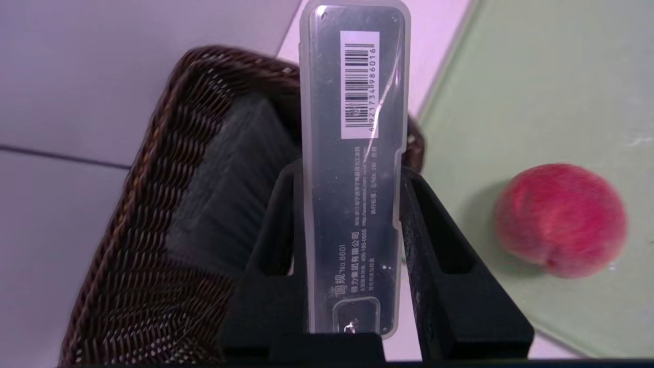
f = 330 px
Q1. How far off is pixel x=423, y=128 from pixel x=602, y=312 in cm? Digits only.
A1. 18.6

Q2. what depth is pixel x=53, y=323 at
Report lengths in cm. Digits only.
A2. 25.8

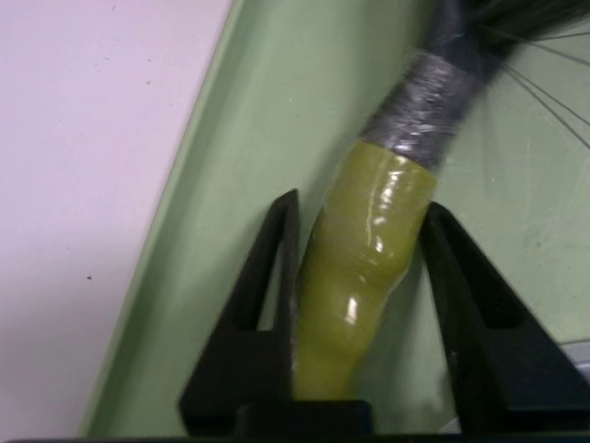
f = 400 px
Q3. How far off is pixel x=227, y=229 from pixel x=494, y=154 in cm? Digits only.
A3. 9.2

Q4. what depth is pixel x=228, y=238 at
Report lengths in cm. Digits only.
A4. 13.1

